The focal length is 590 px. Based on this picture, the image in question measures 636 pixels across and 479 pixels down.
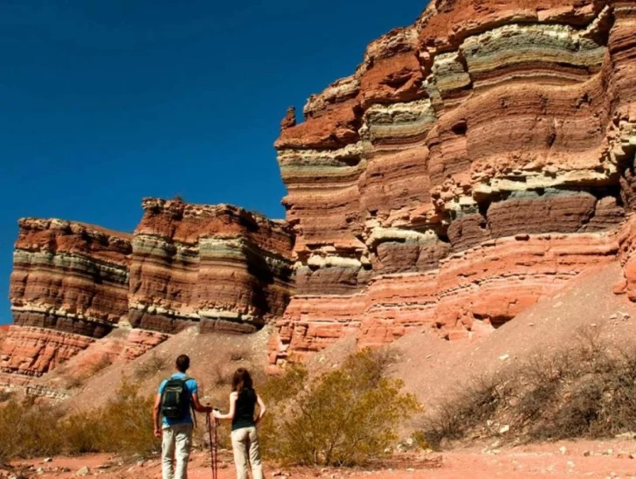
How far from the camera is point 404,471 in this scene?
827 cm

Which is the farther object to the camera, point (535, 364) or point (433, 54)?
point (433, 54)

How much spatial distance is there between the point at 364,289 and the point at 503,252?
1091cm

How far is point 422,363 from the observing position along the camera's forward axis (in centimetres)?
1761

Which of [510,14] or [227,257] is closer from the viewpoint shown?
[510,14]

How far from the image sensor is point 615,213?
16453 millimetres

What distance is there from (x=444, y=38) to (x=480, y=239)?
7558 mm

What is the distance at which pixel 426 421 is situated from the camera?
12.6 meters

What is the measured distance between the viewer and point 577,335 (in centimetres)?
1312

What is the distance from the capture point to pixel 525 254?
16.6m

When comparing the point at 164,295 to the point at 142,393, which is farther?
the point at 164,295

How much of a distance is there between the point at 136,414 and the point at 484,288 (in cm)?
998

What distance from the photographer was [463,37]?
65.7 ft

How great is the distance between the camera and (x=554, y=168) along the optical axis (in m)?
17.2

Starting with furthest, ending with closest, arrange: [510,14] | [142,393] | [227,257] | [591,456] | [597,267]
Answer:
1. [227,257]
2. [142,393]
3. [510,14]
4. [597,267]
5. [591,456]

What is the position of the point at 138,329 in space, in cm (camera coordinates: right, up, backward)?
(-1149, -579, -3784)

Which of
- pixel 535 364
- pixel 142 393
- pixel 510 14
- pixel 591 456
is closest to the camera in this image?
pixel 591 456

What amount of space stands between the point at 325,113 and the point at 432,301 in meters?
13.7

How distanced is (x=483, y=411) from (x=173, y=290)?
100 feet

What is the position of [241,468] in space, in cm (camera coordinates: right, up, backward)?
(-87, -260, -670)

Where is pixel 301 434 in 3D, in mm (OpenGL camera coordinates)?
(-252, -3050, -9234)

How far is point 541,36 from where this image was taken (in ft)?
60.4

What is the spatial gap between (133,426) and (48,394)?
25.7m
